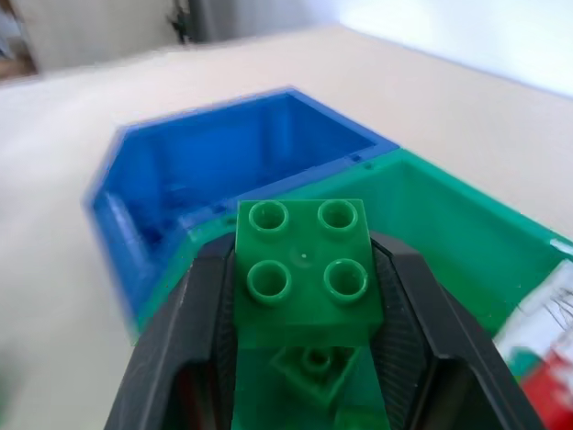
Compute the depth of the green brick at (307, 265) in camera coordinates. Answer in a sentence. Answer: The green brick at (307, 265) has a depth from the camera of 81 mm.
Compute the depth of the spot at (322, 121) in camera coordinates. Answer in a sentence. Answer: The spot at (322, 121) has a depth from the camera of 282 mm.
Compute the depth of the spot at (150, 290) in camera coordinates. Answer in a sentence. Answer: The spot at (150, 290) has a depth from the camera of 182 mm.
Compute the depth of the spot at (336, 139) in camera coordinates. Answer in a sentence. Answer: The spot at (336, 139) has a depth from the camera of 274 mm.
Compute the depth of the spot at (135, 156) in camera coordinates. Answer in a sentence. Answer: The spot at (135, 156) has a depth from the camera of 255 mm.
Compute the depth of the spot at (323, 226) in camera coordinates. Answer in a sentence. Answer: The spot at (323, 226) has a depth from the camera of 84 mm.
